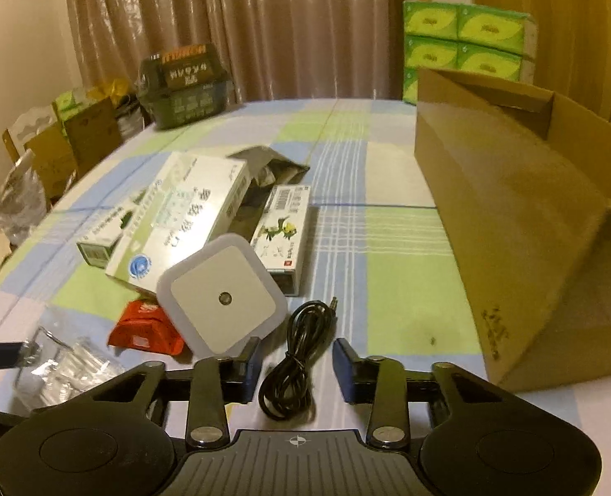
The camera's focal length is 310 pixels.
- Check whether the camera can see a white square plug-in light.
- yep
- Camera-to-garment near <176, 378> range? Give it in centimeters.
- no garment in this image
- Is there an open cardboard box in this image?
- yep
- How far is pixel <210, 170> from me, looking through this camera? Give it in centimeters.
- ~23.2 cm
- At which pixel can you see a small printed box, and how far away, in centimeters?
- <286, 229>, 24.4 cm
